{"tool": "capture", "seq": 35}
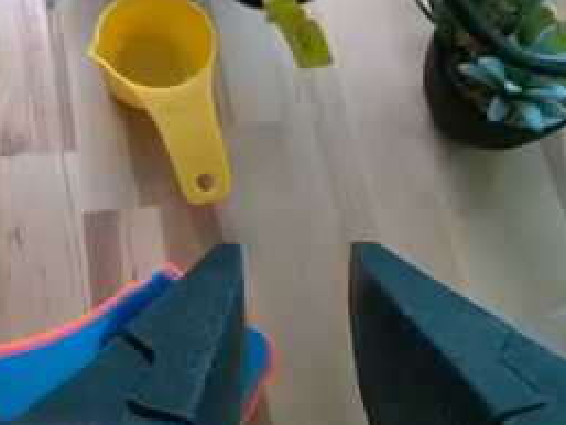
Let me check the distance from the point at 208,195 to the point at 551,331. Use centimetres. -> Roughly 22.8 centimetres.
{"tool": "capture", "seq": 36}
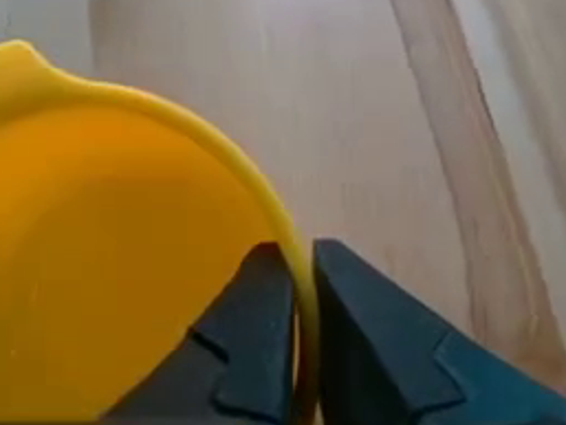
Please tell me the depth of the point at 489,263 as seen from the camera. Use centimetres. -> Roughly 14.1 centimetres.
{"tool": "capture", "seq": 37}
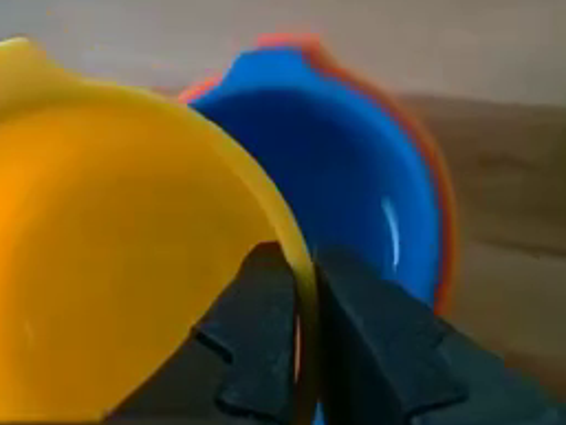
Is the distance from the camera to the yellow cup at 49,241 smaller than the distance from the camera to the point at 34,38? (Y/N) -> Y.
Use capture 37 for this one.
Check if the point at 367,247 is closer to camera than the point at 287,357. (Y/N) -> N.
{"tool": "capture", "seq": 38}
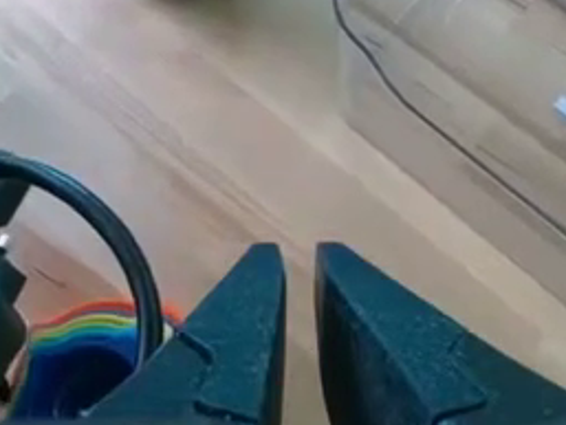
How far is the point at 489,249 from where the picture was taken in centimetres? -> Roughly 40.4 centimetres.
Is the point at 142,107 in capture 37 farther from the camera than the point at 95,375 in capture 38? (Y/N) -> N.
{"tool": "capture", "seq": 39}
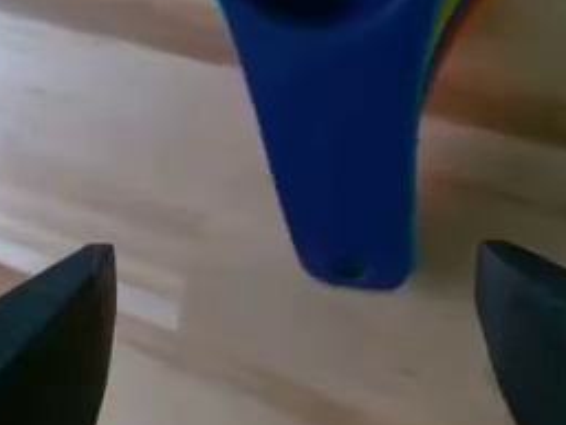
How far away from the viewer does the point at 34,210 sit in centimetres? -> Roughly 25.2 centimetres.
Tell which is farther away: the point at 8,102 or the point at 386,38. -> The point at 8,102.
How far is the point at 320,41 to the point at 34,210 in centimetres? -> Roughly 14.5 centimetres.
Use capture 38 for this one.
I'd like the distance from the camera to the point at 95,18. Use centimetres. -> Roughly 43.4 centimetres.
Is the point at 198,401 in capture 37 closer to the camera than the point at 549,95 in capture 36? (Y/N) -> Y.
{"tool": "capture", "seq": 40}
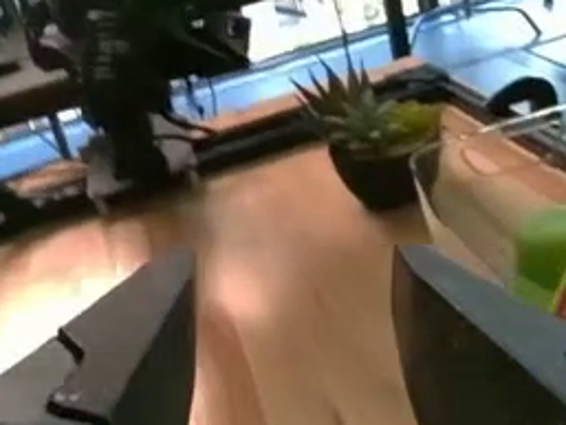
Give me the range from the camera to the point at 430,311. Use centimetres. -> Roughly 9.2 centimetres.
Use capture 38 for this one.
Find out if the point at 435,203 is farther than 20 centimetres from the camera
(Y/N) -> Y.
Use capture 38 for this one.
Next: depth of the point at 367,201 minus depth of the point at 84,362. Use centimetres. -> Roughly 9.0 centimetres.
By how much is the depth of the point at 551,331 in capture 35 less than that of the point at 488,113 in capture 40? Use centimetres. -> 29.5 centimetres.
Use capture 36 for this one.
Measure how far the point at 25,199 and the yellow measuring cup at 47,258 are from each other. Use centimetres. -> Roughly 1.2 centimetres.
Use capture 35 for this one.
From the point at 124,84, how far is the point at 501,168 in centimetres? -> Roughly 25.7 centimetres.
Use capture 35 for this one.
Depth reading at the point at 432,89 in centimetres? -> Roughly 45.9 centimetres.
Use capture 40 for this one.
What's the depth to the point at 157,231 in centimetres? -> Roughly 71.7 centimetres.
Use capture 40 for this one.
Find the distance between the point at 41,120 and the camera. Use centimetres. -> Roughly 121.8 centimetres.
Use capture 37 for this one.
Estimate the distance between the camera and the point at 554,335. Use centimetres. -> Roughly 20.7 centimetres.
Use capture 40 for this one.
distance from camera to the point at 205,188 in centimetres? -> Roughly 78.2 centimetres.
